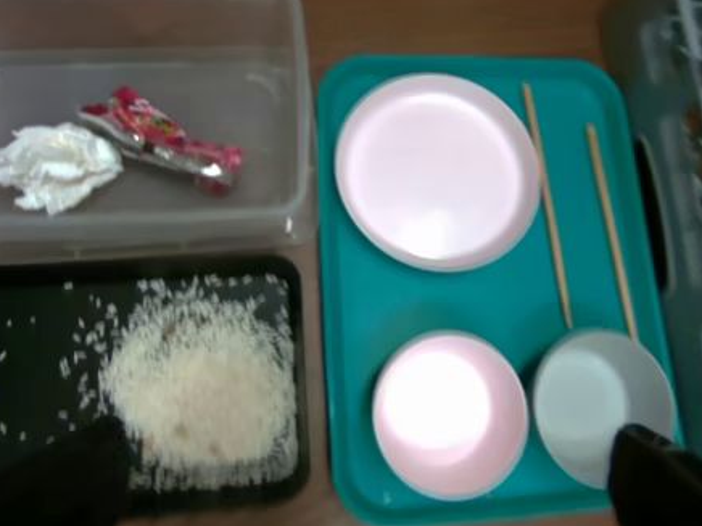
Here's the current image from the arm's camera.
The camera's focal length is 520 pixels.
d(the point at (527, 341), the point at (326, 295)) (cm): 18.3
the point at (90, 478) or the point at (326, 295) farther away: point at (326, 295)
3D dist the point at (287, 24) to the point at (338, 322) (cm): 24.4
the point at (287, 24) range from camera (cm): 41.4
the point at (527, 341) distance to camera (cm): 45.7
